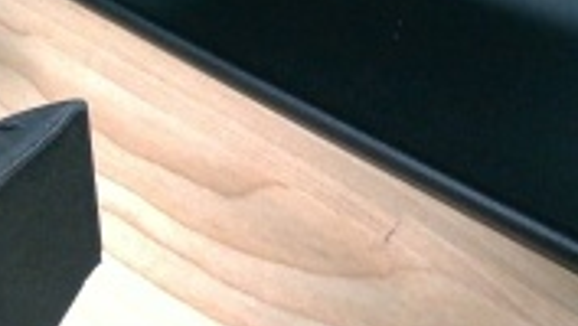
Estimate depth: the spot at column 563, row 135. Measure in cm.
=> The spot at column 563, row 135 sits about 18 cm away.
Calculate the distance from the spot at column 282, row 304 to the spot at column 491, row 200. Measure in cm.
=> About 6 cm.
The spot at column 409, row 324 is how far from the camera in cm?
=> It's 17 cm away.
